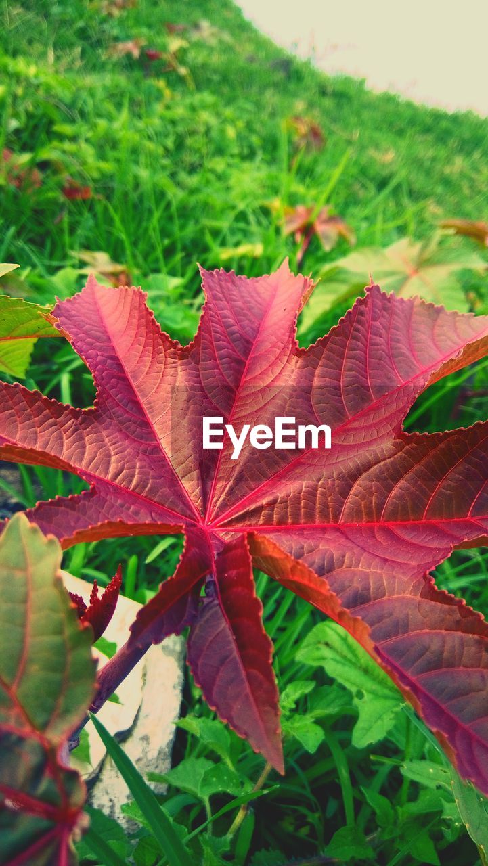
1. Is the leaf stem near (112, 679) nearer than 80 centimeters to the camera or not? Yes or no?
Yes.
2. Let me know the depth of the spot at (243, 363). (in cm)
~44.3 centimeters.
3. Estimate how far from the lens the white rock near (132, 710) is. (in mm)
~670 millimeters.
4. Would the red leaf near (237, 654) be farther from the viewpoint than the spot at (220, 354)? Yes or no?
No.
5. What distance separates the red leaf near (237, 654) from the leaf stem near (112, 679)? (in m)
~0.064 meters.
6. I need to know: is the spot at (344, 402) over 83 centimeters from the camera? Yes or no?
No.
